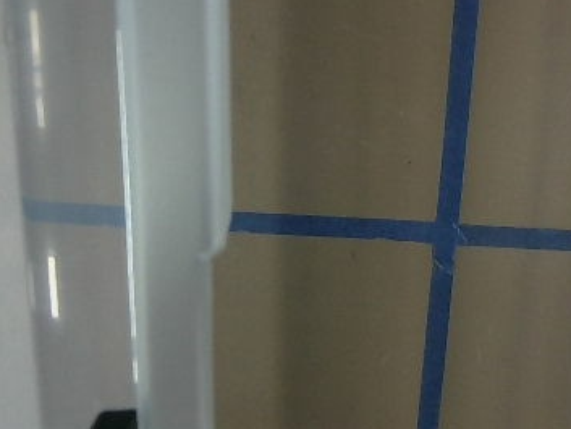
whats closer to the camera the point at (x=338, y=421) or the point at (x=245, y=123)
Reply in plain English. That's the point at (x=245, y=123).
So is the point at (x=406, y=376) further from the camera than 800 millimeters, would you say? No
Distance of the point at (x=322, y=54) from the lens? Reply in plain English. 306 millimeters.
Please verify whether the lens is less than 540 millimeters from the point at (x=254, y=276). Yes
